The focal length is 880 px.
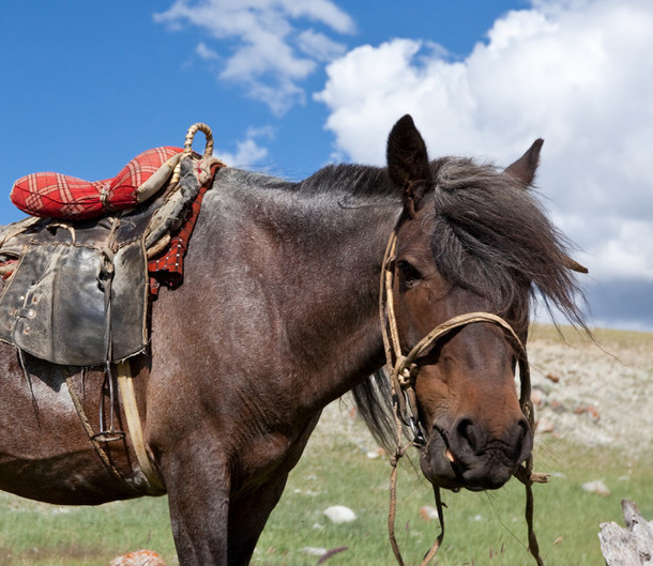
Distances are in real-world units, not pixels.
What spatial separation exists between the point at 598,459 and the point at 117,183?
23.0 metres

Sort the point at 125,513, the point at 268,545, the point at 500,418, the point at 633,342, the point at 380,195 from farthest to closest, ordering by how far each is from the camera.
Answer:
the point at 633,342 → the point at 125,513 → the point at 268,545 → the point at 380,195 → the point at 500,418

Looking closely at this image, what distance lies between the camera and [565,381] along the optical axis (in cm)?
3191

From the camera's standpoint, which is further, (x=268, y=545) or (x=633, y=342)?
(x=633, y=342)

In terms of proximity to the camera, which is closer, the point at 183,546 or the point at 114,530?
the point at 183,546

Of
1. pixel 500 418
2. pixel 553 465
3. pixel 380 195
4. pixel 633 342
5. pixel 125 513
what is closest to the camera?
pixel 500 418

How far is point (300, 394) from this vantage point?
412 centimetres

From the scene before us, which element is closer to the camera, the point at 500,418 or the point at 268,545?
the point at 500,418

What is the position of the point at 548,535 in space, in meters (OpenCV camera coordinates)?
(3.75, 4.29, 15.00)

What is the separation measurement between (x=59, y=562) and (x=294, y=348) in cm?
875

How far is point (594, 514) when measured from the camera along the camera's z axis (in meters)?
17.3

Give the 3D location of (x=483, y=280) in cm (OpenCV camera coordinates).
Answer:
(65, -1, 369)

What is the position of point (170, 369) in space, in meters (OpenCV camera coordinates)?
(-0.75, 0.42, 4.15)

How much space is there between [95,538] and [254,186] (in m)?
10.5

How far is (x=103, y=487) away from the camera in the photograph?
14.9ft

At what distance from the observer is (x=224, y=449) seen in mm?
4024

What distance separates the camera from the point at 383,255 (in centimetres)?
402

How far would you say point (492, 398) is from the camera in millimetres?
3487

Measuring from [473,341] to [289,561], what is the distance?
970 cm

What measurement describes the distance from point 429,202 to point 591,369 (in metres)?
31.6

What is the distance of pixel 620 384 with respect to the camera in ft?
107

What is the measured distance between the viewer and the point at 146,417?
4.20m

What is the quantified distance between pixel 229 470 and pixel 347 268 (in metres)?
1.09
